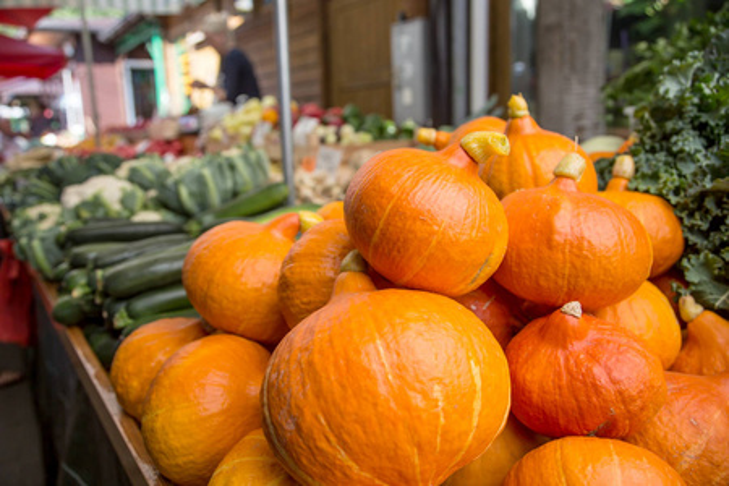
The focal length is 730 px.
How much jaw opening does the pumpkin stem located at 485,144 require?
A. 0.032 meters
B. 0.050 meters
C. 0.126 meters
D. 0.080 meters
A. 0.032 meters

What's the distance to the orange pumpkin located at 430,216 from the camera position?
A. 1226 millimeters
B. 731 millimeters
B. 731 millimeters

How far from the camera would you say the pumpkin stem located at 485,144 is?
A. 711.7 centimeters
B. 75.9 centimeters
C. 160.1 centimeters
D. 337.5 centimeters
B. 75.9 centimeters

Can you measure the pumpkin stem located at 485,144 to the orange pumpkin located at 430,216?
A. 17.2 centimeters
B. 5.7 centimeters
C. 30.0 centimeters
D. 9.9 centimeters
D. 9.9 centimeters

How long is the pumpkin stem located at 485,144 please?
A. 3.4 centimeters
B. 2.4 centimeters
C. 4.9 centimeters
C. 4.9 centimeters

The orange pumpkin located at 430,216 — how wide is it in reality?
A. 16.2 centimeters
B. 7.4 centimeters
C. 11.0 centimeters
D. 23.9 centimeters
A. 16.2 centimeters

